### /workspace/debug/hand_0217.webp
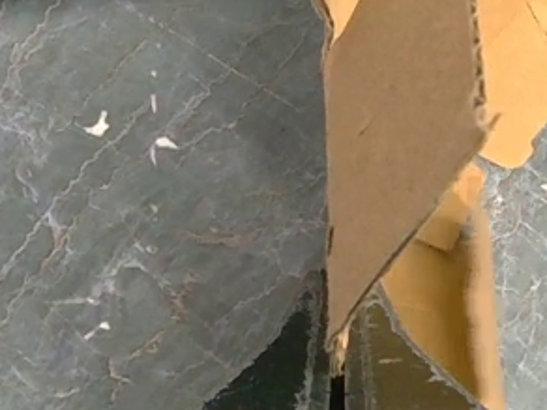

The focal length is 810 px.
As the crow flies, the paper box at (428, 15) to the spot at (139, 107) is 24 cm.
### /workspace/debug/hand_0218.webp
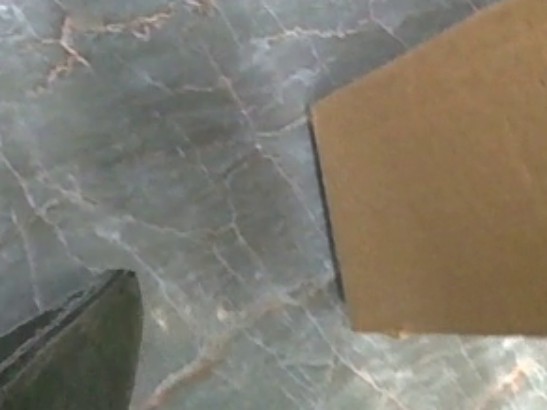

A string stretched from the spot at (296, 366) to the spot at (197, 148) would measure 5 cm.
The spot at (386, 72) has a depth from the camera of 14 cm.
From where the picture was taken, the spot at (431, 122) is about 13 cm away.
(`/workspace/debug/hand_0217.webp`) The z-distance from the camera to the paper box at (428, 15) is 9 cm.
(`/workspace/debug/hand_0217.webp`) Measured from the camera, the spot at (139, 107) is 31 cm away.
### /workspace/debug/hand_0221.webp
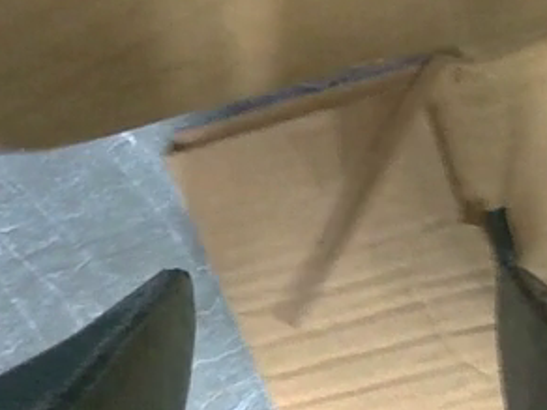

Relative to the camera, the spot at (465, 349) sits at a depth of 15 cm.
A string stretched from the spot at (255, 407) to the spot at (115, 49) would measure 8 cm.
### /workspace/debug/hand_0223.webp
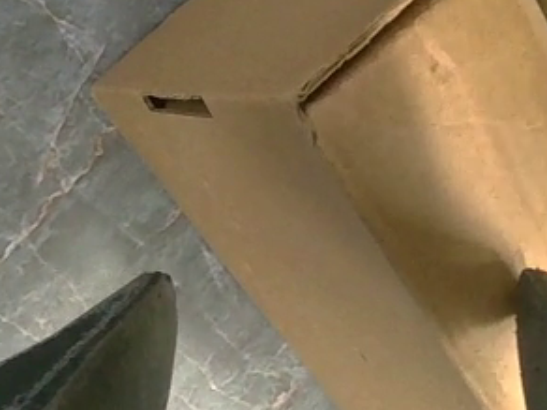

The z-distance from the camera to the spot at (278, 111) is 13 cm.
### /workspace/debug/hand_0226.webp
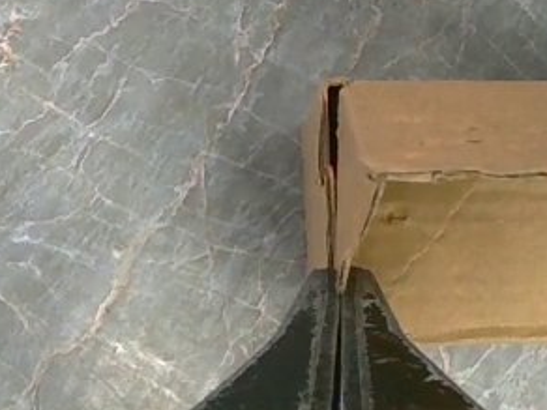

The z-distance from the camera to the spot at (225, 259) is 24 cm.
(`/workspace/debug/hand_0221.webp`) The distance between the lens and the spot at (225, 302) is 17 cm.
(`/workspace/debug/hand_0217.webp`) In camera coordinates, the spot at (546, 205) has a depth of 33 cm.
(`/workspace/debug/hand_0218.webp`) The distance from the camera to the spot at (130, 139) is 16 cm.
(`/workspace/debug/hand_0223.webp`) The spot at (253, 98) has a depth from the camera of 13 cm.
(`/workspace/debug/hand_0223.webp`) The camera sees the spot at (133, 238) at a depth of 20 cm.
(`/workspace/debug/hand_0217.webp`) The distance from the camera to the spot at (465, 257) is 31 cm.
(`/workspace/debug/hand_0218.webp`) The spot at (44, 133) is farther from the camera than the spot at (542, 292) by 4 cm.
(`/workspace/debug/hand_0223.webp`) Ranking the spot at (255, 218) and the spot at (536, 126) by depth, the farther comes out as the spot at (255, 218).
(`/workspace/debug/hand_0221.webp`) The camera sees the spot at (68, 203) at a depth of 16 cm.
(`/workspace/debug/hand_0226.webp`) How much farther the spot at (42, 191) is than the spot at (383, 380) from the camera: 15 cm.
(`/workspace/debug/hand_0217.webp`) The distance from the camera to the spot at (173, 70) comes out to 32 cm.
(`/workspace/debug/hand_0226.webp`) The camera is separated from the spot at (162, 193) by 24 cm.
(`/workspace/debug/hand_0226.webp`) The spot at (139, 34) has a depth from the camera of 24 cm.
